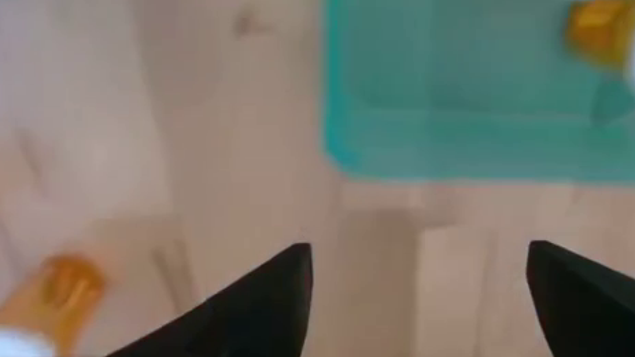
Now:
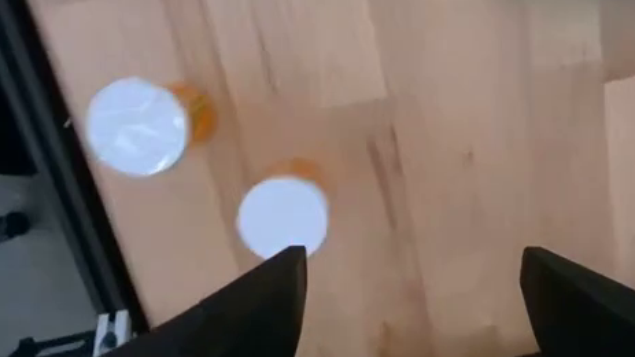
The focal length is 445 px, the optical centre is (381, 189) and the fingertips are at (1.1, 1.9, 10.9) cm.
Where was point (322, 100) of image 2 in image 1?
[99, 205]
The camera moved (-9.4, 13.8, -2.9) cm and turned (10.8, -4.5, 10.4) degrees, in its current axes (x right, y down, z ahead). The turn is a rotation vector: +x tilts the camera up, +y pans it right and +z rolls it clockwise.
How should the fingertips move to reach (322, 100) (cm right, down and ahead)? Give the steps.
Match in image 1: (99, 205)
Lens distortion: small
Corrected for the turn = (99, 205) rotated by (-10.8, 4.5, -10.4) degrees = (152, 335)
Disparity in y = 335 − 100 = 235 px
Pixels from centre = 335 − 189 = 146 px
Depth = (focal length × move down − pixels from centre × move ahead) / disparity = (445 × 13.8 − 146 × (-2.9)) / 235 = (6141 − (-423.4)) / 235 = 6564.4 / 235 = 27.9 cm
Right of the camera = (x − centre x) × depth / focal length = (322 − 381) × 27.9 / 445 = -3.7 cm
Down from the camera = (y − centre y) × depth / focal length = (100 − 189) × 27.9 / 445 = -5.6 cm
Offset = (right, down, depth) − fingertips = (-3.7, -5.6, 27.9) − (1.1, 1.9, 10.9) = (-4.8, -7.5, 17.0) cm
Between the fingers? no
